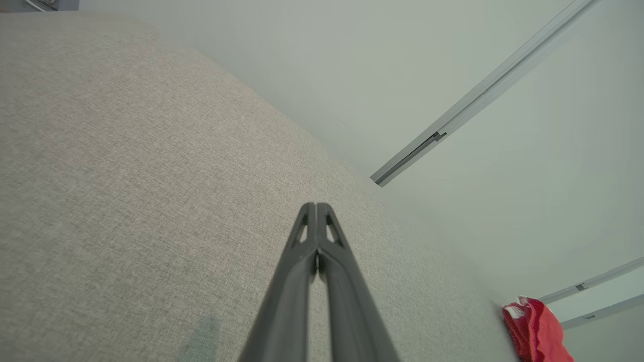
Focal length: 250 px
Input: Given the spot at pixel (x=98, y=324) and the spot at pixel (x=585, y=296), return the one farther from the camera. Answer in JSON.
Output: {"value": "spot at pixel (x=585, y=296)"}
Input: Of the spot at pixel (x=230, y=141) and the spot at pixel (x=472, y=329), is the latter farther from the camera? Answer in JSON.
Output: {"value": true}
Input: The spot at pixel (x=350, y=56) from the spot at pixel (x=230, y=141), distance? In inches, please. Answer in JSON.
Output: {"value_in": 19.2}
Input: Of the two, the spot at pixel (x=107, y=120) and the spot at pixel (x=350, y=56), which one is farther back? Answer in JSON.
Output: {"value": "spot at pixel (x=350, y=56)"}
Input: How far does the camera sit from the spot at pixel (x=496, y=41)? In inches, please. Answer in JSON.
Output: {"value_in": 22.8}
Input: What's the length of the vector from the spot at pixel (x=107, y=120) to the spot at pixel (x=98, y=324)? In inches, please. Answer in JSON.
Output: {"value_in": 6.5}
